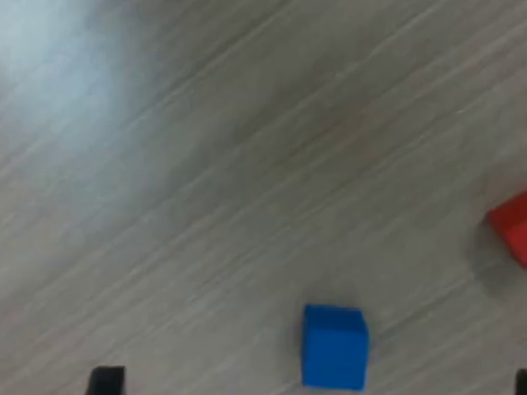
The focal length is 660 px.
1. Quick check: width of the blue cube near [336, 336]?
approx. 1.0 inches
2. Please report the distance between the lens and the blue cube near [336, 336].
approx. 10.9 inches
